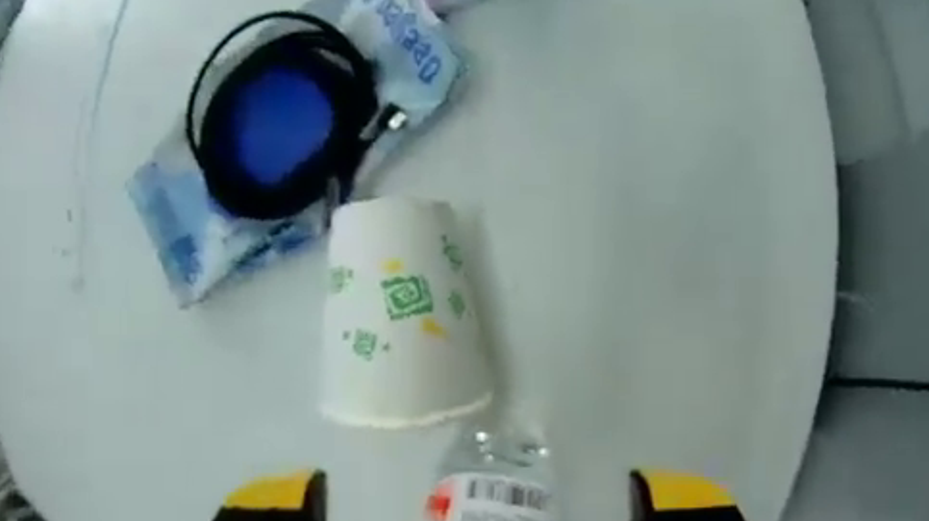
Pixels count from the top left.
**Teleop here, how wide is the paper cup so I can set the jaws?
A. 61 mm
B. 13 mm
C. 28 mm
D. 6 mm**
A

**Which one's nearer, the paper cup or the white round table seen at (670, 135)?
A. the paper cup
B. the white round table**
A

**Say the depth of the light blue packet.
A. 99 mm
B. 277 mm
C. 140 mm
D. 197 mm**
D

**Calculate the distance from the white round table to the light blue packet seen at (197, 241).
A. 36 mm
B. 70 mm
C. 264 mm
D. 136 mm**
C

